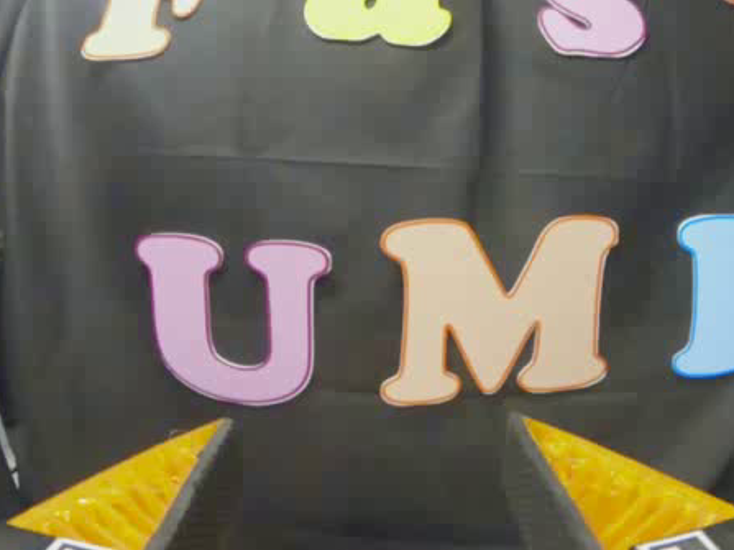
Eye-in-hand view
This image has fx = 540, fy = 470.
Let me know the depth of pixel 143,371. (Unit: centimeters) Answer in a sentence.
Pixel 143,371 lies at roughly 87.6 centimeters from the camera.
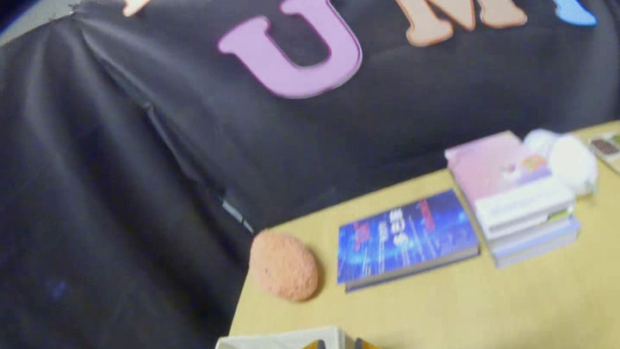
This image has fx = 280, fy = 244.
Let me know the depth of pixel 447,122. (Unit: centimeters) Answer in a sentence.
Pixel 447,122 lies at roughly 67.7 centimeters from the camera.
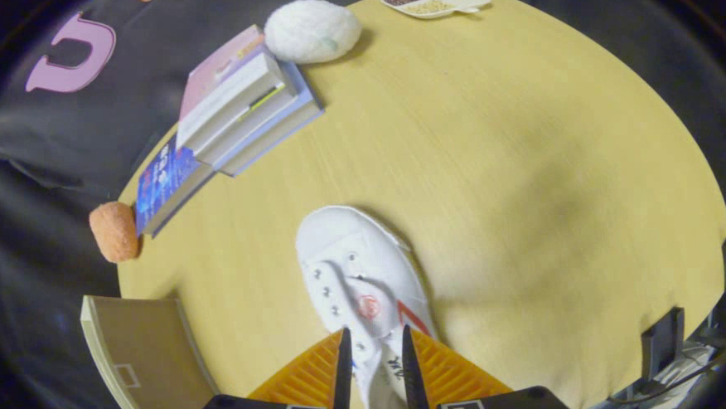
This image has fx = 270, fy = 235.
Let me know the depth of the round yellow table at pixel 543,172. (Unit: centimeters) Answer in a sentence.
The round yellow table at pixel 543,172 lies at roughly 21.3 centimeters from the camera.
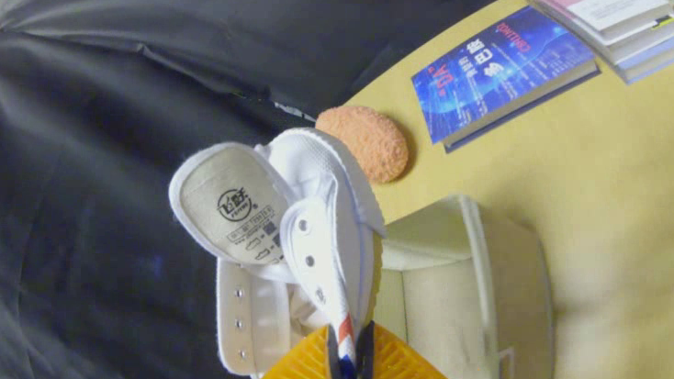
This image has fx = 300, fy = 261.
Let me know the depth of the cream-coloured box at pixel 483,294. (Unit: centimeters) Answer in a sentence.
The cream-coloured box at pixel 483,294 lies at roughly 15.2 centimeters from the camera.
